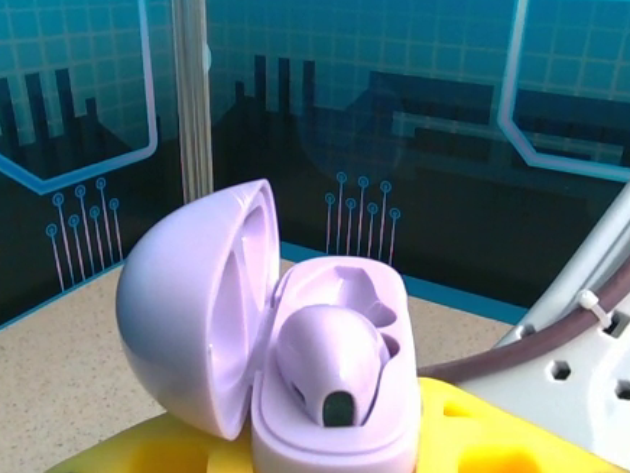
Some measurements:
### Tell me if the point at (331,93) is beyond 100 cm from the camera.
Nope

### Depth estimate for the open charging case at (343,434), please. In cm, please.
6.0 cm

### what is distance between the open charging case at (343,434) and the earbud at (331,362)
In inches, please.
0.3 in

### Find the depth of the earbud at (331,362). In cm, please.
6.1 cm

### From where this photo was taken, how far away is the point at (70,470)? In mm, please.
64 mm

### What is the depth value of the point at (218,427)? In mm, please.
64 mm

